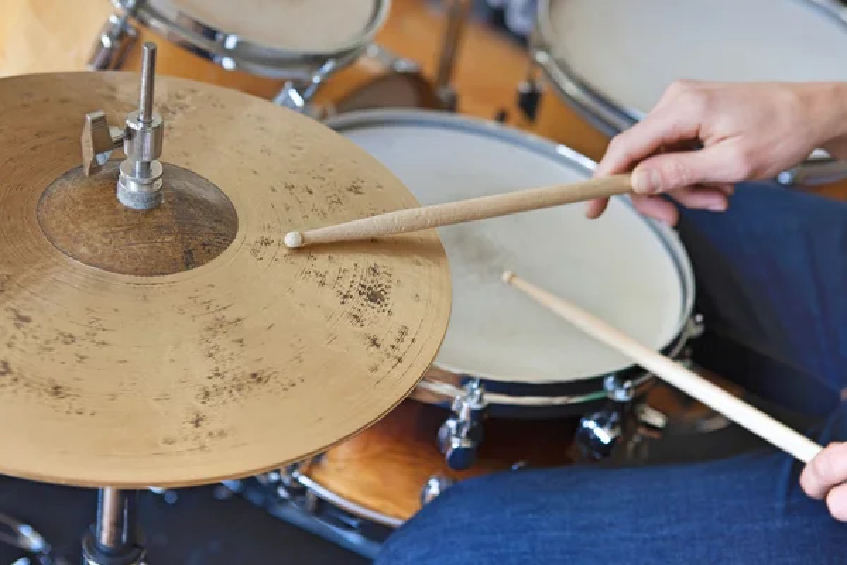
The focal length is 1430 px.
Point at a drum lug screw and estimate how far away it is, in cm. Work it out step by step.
Pixel: (463, 428)
Edges: (452, 468), (476, 380)
Span in the image = sqrt((476 - 452)**2 + (468 - 380)**2) = 91 px
Real span ~ 6.9 cm
Distance = focal length * real span / span in the image = 1430 * 6.9 / 91 = 108.4 cm
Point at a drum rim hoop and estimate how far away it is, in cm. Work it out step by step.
Pixel: (552, 153)
Edges: (357, 110), (691, 319)
Span in the image = sqrt((691 - 357)**2 + (319 - 110)**2) = 394 px
Real span ~ 37.3 cm
Distance = focal length * real span / span in the image = 1430 * 37.3 / 394 = 135.4 cm
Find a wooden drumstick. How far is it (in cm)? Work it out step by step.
Pixel: (463, 211)
Edges: (285, 242), (630, 182)
Span in the image = sqrt((630 - 285)**2 + (242 - 182)**2) = 350 px
Real span ~ 23.9 cm
Distance = focal length * real span / span in the image = 1430 * 23.9 / 350 = 97.6 cm
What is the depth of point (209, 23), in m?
1.247
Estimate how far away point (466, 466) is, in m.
1.116
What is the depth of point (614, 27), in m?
1.565
